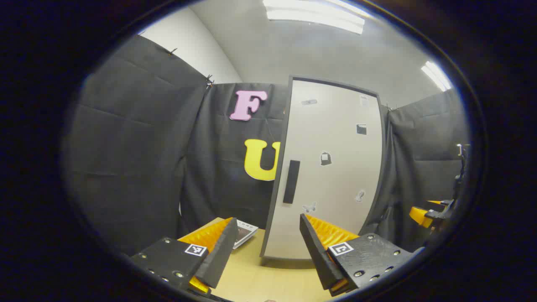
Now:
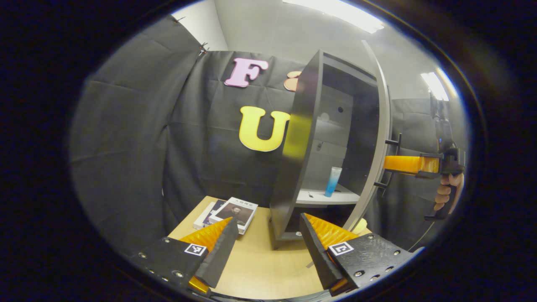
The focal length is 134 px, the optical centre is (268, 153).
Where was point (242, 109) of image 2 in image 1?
[246, 142]
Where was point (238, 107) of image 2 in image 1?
[243, 140]
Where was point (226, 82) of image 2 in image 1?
[231, 116]
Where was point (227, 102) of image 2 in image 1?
[233, 136]
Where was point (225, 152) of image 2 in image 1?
[233, 180]
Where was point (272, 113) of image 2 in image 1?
[273, 144]
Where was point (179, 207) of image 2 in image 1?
[194, 225]
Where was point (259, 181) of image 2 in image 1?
[265, 208]
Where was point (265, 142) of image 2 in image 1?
[268, 172]
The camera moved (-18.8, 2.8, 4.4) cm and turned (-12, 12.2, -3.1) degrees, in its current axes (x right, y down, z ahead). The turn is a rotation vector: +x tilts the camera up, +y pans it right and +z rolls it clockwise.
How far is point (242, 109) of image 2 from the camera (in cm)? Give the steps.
In image 1: (246, 142)
Lens distortion: too large to triangulate
Estimated depth ≈ 89.9 cm
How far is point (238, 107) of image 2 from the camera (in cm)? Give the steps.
In image 1: (243, 140)
Lens distortion: too large to triangulate
Estimated depth ≈ 90.3 cm
